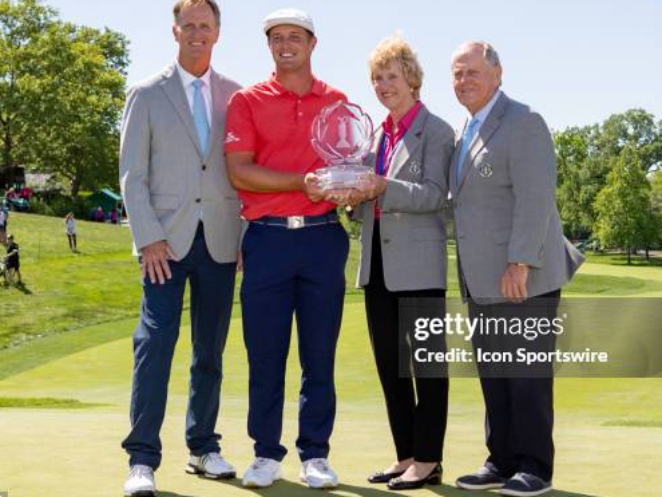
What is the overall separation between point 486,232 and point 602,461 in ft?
5.50

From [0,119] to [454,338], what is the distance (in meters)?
69.3

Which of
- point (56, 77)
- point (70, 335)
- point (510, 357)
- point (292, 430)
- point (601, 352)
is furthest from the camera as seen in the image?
point (56, 77)

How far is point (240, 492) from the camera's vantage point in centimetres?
528

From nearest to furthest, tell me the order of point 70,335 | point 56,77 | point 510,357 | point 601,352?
point 510,357 < point 601,352 < point 70,335 < point 56,77

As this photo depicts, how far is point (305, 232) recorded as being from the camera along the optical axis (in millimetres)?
5413

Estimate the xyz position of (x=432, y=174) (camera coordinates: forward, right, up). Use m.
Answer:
(5.47, 0.52, 0.37)

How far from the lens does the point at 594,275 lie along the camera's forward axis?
56.6 meters

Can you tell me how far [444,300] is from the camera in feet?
17.7

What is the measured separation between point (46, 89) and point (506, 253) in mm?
70541

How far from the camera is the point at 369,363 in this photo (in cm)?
2021

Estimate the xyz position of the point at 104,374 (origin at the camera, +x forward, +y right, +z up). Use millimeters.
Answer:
(19045, -4016, -2234)

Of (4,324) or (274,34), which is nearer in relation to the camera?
(274,34)

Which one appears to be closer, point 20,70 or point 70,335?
point 70,335

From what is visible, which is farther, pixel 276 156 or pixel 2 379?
pixel 2 379

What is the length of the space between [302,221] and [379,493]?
4.56 feet

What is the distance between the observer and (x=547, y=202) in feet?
17.2

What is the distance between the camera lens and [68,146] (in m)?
72.5

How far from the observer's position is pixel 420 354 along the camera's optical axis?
18.0 ft

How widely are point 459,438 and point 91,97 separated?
70988 mm

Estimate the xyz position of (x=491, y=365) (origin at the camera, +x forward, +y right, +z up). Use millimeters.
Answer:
(5439, 813, -589)

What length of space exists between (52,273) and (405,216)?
35.2 m

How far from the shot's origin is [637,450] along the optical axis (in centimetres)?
641
